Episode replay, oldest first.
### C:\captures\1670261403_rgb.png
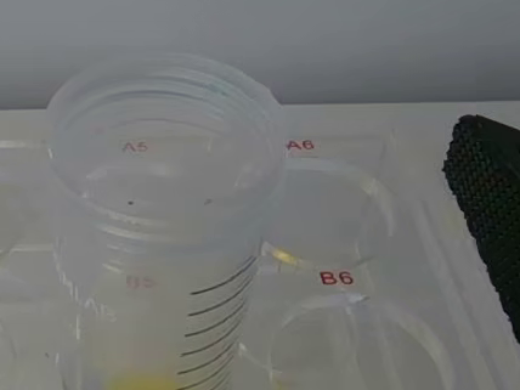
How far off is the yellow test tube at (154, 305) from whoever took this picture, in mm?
100

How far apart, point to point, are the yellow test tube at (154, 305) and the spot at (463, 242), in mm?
179

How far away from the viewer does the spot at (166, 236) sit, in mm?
92

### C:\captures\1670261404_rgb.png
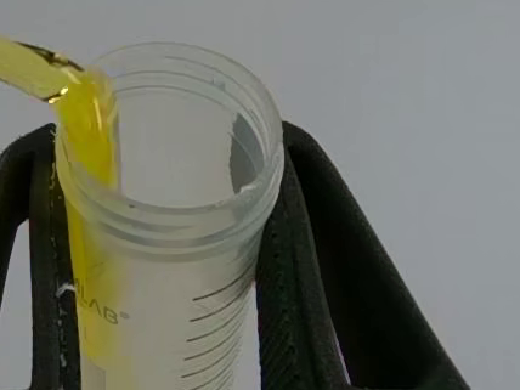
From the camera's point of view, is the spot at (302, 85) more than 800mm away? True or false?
false

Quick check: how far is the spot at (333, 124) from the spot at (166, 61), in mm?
258

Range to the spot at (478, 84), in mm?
419

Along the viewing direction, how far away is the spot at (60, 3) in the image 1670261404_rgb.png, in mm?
413

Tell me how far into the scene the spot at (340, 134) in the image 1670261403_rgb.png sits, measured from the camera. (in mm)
295

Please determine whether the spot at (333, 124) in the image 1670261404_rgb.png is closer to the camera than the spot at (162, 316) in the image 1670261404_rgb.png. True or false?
false

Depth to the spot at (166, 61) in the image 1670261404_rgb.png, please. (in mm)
152

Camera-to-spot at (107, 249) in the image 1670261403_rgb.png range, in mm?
95

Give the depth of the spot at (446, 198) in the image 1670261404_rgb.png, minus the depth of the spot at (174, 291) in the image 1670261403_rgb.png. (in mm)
298

